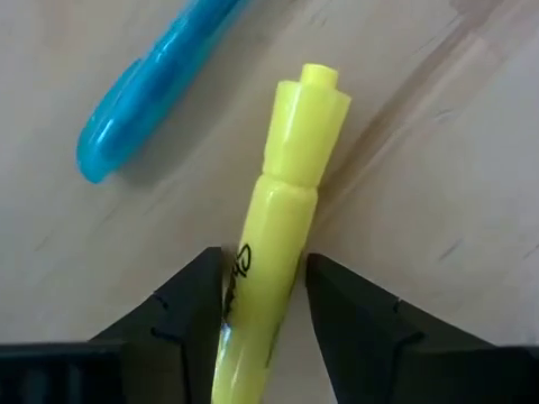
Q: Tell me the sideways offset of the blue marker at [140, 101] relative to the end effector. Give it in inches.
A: Left by 1.2in
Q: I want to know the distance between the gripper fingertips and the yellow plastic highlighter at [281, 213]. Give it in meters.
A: 0.035m
